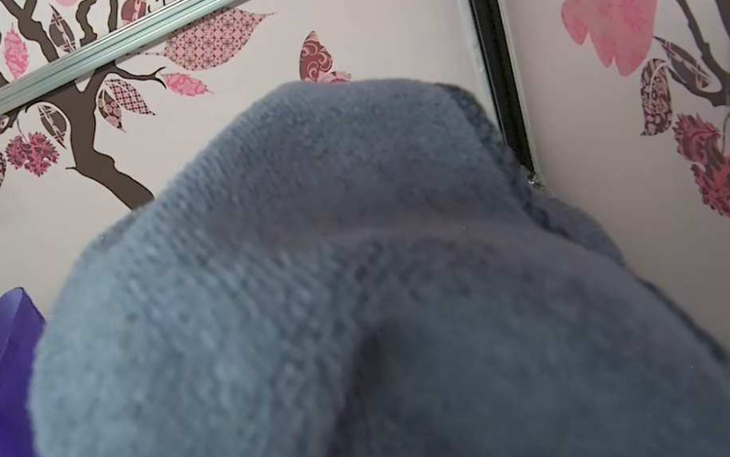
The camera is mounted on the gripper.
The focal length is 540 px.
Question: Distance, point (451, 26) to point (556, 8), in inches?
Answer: It comes to 10.2 inches.

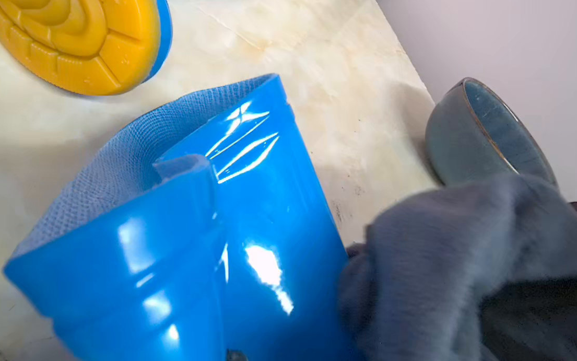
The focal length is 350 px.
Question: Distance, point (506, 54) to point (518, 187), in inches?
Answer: It comes to 20.0 inches.

